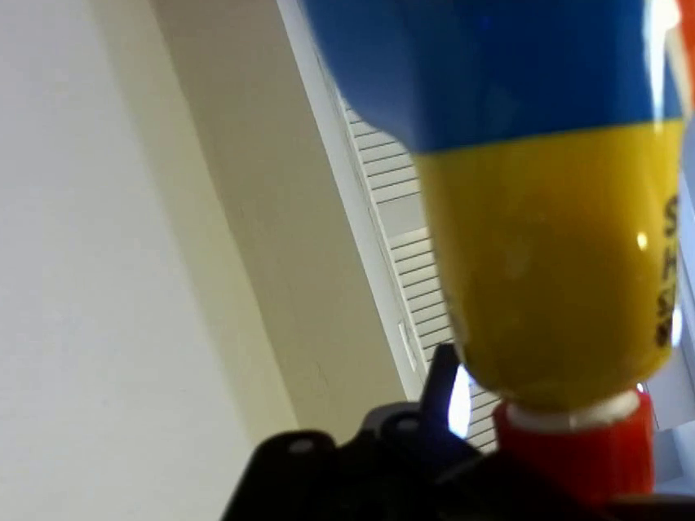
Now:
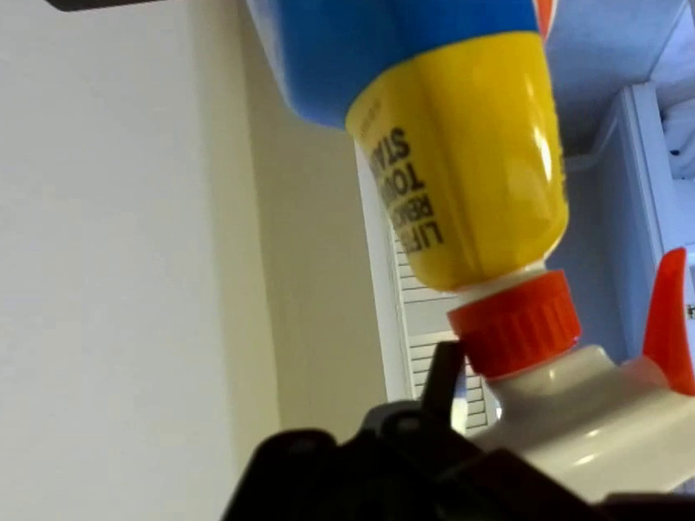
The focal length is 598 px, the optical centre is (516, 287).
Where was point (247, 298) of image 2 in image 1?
[207, 228]
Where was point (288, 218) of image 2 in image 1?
[231, 130]
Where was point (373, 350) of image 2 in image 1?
[354, 262]
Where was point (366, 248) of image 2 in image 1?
[325, 153]
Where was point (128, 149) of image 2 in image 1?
[20, 87]
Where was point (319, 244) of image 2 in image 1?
[272, 155]
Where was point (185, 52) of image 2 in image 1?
out of view
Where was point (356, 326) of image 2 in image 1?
[331, 240]
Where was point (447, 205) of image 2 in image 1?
moved
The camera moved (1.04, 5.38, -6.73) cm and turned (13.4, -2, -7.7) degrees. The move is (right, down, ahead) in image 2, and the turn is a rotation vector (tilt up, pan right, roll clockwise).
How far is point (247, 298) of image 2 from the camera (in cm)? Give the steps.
Match in image 1: (207, 228)
Lens distortion: small
With the camera's turn undone = (207, 228) rotated by (-13.4, 2, 7.7) degrees = (235, 329)
Parallax in y = 329 - 298 = 31 px
Pixels from centre = 329 - 287 = 42 px
Depth = (focal length * move down - pixels from centre * move ahead) / parallax = (598 * 5.38 - 42 * (-6.73)) / 31 = (3217.24 - (-282.66)) / 31 = 3499.9 / 31 = 112.9 cm
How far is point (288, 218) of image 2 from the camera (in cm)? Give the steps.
Match in image 1: (231, 130)
Lens distortion: small
With the camera's turn undone = (231, 130) rotated by (-13.4, 2, 7.7) degrees = (280, 241)
Parallax in y = 241 - 218 = 23 px
Pixels from centre = 241 - 287 = -46 px
Depth = (focal length * move down - pixels from centre * move ahead) / parallax = (598 * 5.38 - (-46) * (-6.73)) / 23 = (3217.24 - 309.58) / 23 = 2907.66 / 23 = 126.4 cm
